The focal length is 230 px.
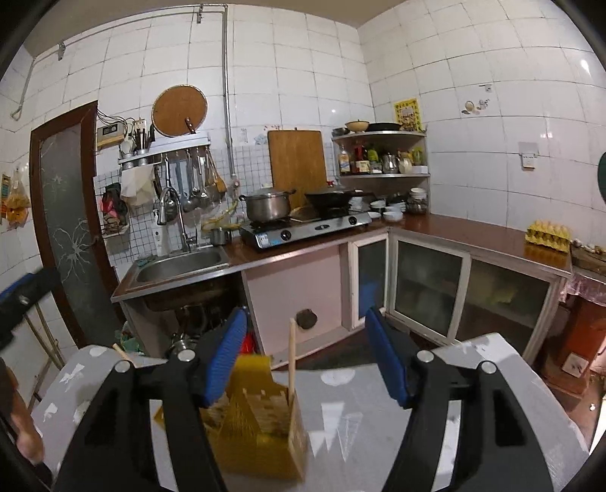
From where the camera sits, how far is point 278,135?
148.9 centimetres

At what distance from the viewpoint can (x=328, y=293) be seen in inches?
52.24

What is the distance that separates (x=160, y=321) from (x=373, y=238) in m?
1.429

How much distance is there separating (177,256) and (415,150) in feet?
6.011

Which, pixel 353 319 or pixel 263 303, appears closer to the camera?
pixel 263 303

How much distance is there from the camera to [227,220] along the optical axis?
1.428 m

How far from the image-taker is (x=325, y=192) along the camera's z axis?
1335mm

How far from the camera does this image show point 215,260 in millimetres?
1087

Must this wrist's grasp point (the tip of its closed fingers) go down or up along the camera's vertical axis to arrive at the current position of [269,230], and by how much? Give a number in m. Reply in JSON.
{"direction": "up", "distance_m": 0.124}

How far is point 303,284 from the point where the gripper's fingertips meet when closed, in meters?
1.099

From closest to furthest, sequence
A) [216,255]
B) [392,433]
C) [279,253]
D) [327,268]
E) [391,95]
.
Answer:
[392,433] < [279,253] < [216,255] < [327,268] < [391,95]

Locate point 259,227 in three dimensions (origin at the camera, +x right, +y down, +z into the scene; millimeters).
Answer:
(-232, -112, 1213)

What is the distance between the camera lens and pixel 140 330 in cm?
82.9

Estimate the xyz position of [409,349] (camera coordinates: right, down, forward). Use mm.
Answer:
(41, 39, 77)

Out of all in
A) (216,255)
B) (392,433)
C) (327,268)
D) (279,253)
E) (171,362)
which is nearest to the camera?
(171,362)

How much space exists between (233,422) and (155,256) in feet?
4.333

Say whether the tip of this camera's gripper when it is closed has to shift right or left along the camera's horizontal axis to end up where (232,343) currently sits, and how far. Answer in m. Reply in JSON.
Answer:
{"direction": "left", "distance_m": 0.033}

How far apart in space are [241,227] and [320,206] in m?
0.486

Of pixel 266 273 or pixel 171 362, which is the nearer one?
pixel 171 362

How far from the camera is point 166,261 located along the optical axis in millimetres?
1140

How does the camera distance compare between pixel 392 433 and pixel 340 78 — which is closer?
pixel 392 433

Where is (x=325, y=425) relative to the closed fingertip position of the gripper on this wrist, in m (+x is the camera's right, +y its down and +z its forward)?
(0.031, 0.224, 0.140)

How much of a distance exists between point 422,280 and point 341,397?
1154mm

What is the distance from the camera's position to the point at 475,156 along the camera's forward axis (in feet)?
3.879

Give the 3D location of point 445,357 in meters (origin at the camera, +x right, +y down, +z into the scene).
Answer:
(0.268, 0.206, 0.345)

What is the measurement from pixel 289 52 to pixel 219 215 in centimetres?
141.2

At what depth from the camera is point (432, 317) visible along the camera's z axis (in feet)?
4.002
